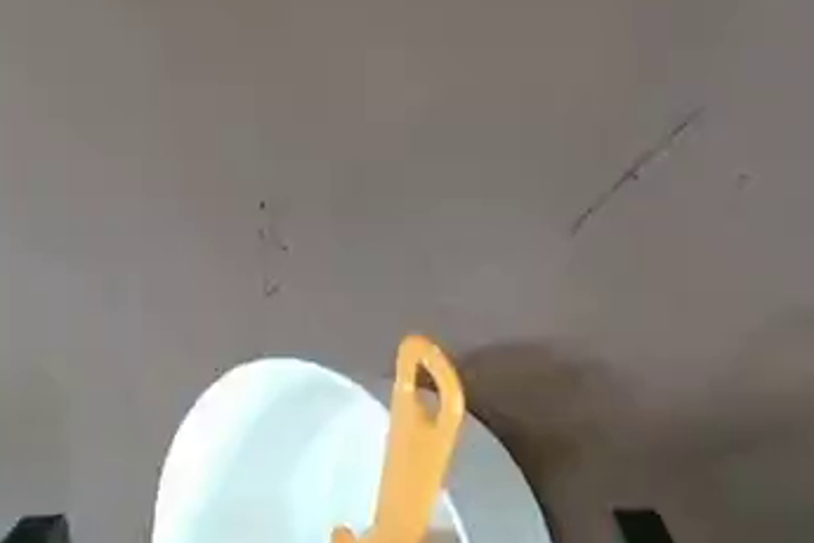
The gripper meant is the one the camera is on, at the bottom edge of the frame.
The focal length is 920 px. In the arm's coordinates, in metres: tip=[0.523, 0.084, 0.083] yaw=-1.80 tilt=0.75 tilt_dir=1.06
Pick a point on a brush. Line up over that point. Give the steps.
Brush: at (402, 501)
Going straight down, the gripper lands at: (601, 444)
Error right in the image ≈ -0.025 m
Error up in the image ≈ -0.009 m
Image right, in the arm's axes = (cos(yaw), sin(yaw)) = (cos(-1.80), sin(-1.80)) = (-0.227, -0.974)
Image up, in the arm's axes = (-sin(yaw), cos(yaw)) = (0.974, -0.227)
Move = error right · image right + error up · image up = -0.025 · (-0.227, -0.974) + (-0.009) · (0.974, -0.227) = (-0.003, 0.026) m
Goal = tip + move = (0.523, 0.084) + (-0.003, 0.026) = (0.520, 0.110) m
Distance to move = √((-0.003)² + 0.026²) = 0.026 m
Lined up already (within 0.02 m)? 0.026 ≥ 0.02, so no
